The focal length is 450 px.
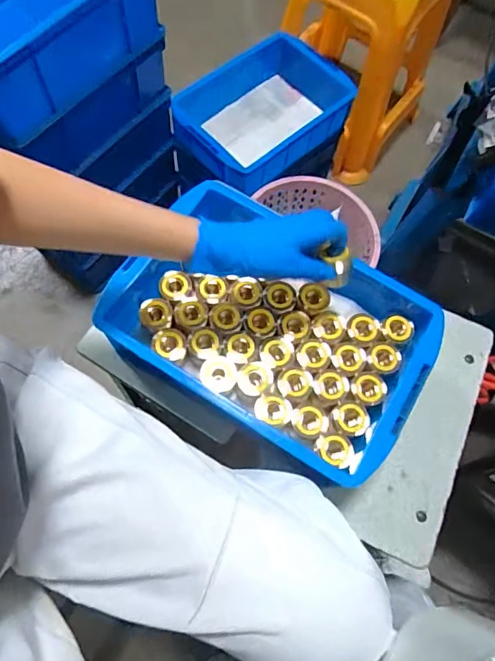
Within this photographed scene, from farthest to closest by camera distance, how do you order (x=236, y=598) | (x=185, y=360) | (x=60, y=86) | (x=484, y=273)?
(x=484, y=273) > (x=60, y=86) > (x=185, y=360) > (x=236, y=598)

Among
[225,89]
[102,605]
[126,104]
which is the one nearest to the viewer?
[102,605]

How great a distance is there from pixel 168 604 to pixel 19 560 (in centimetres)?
15.9

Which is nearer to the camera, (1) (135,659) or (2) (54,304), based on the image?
(1) (135,659)

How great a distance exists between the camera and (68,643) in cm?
42.5

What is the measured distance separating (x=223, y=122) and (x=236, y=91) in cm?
8.1

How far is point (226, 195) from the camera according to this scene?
584 millimetres

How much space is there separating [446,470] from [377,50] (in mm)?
932

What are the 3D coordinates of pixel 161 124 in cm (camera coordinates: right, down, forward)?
(-17.6, -41.8, 93.3)

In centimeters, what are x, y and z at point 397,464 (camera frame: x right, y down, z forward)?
(19.0, 17.0, 57.4)

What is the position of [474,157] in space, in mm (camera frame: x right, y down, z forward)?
(364, -276, 740)

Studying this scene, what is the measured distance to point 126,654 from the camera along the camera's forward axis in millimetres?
823

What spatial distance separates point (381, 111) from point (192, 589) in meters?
1.17

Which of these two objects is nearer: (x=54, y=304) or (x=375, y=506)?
(x=375, y=506)

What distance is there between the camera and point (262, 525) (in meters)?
0.37

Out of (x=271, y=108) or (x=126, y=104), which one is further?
(x=271, y=108)

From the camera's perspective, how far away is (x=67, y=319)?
1.07m

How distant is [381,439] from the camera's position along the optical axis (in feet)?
1.59

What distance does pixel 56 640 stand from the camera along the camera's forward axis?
421 mm

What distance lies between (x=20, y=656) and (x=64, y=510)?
0.14 meters

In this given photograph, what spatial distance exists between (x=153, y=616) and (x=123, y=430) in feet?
0.49

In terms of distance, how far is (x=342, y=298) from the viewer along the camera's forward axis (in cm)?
60.0

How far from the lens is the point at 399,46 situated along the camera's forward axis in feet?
3.37
